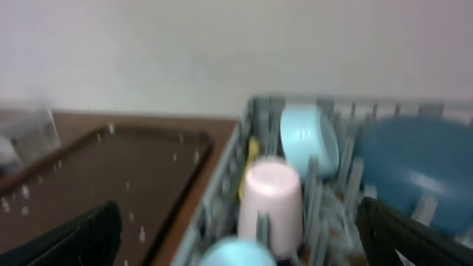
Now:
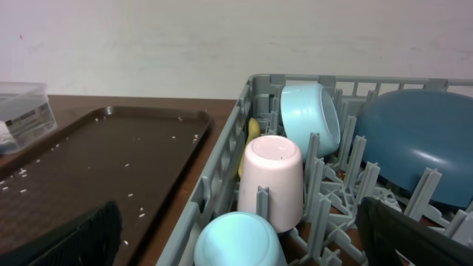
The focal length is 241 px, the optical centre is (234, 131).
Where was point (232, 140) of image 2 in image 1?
[232, 163]
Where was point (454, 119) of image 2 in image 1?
[450, 144]
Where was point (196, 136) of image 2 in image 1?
[197, 154]
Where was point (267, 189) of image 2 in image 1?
[266, 215]
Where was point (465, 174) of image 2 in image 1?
[461, 201]
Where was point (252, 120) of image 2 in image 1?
[252, 139]
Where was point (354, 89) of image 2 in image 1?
[352, 111]
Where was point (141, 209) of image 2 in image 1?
[142, 227]
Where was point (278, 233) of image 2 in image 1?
[278, 261]
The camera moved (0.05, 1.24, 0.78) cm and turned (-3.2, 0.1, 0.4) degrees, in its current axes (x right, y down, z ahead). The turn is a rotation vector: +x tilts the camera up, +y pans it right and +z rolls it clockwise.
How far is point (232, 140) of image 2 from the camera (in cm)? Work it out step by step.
Match in image 1: (232, 163)
Lens distortion: small
With the camera's turn undone = (232, 163) rotated by (3.2, -0.1, -0.4) degrees = (232, 149)
Shift in y = 149 - 140 = 9 px, too small to triangulate
Depth by eye ~ 31.3 cm
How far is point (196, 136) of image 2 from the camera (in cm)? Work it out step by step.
Match in image 1: (197, 154)
Lens distortion: small
With the camera's turn undone = (197, 154) rotated by (3.2, -0.1, -0.4) degrees = (197, 141)
Shift in y = 141 - 136 = 5 px, too small to triangulate
Depth by eye ~ 47.3 cm
